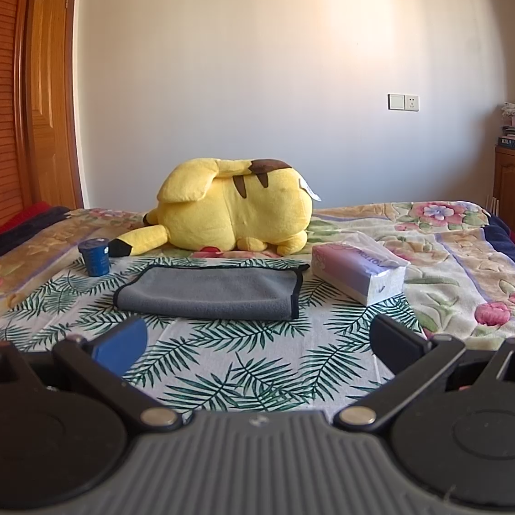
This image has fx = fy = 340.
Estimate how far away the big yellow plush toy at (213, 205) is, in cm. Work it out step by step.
Physical size ≈ 21.4 cm
Edges: (213, 158), (214, 246)
Apparent size = √((214 − 213)² + (246 − 158)²) = 88 px
Distance from the camera = focal length × physical size ÷ apparent size = 340 × 21.4 ÷ 88 = 82.7 cm
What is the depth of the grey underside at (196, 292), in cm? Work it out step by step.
Physical size ≈ 27.6 cm
Edges: (119, 291), (292, 294)
Apparent size = √((292 − 119)² + (294 − 291)²) = 173 px
Distance from the camera = focal length × physical size ÷ apparent size = 340 × 27.6 ÷ 173 = 54.2 cm
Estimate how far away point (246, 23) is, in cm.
154.3
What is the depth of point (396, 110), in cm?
158.7
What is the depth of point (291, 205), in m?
0.770
